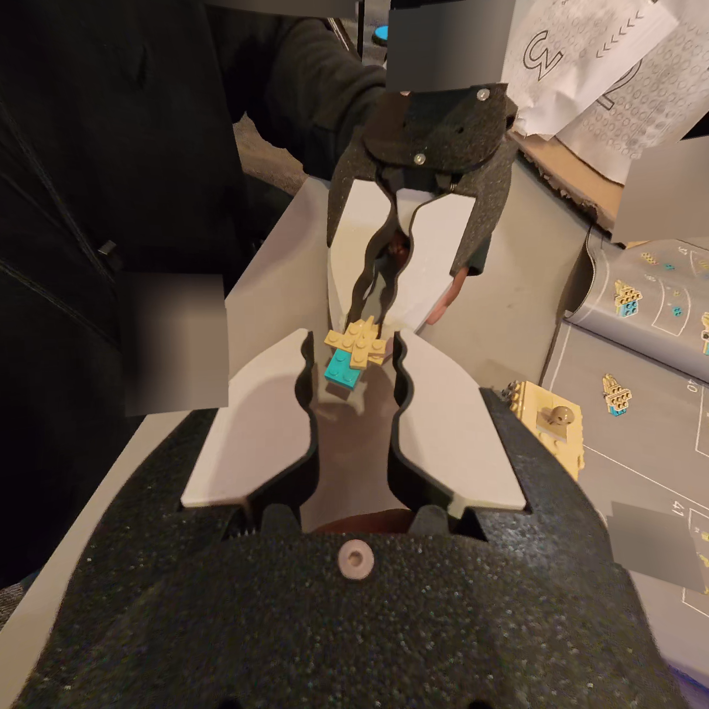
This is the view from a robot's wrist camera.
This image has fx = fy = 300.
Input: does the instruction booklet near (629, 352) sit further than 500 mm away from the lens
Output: No
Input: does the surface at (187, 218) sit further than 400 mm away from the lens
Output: No
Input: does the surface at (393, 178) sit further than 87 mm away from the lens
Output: Yes
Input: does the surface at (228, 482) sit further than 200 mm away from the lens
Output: No
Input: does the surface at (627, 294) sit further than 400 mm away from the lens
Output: No
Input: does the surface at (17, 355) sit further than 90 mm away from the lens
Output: Yes
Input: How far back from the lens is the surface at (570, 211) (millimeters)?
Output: I'd estimate 301 mm.
